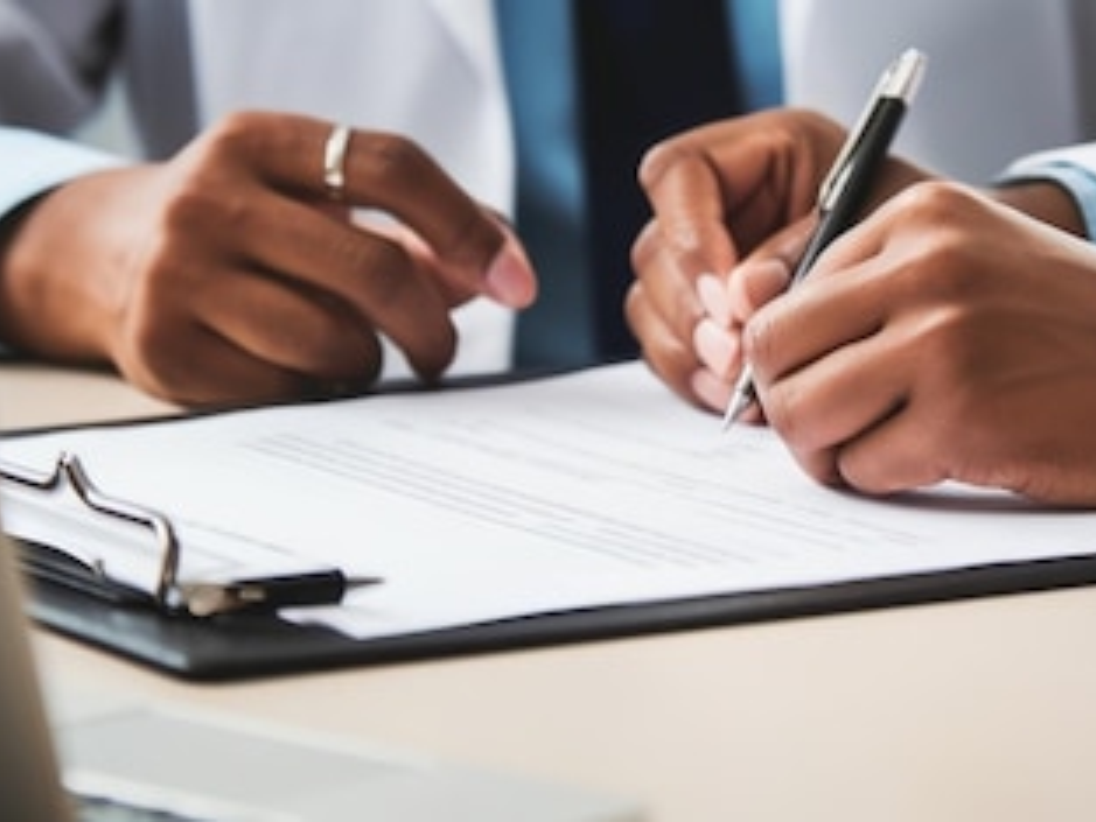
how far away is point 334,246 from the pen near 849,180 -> 0.18 m.
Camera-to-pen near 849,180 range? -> 1.23 m.
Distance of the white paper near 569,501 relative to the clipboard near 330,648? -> 0.15 m.
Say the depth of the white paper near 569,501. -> 1.10 m.
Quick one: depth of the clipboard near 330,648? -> 0.95 m.
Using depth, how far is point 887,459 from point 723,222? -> 0.21 m.
